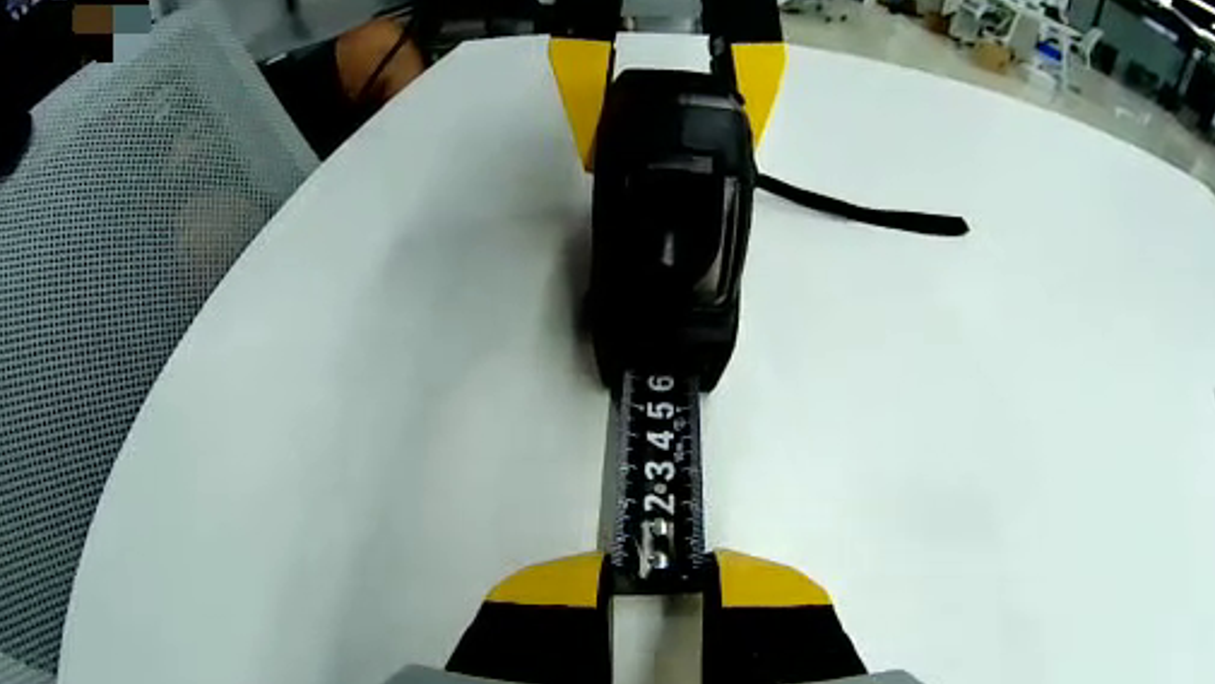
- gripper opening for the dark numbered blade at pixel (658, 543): 0.022 m
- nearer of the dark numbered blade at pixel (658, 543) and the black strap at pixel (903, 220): the dark numbered blade
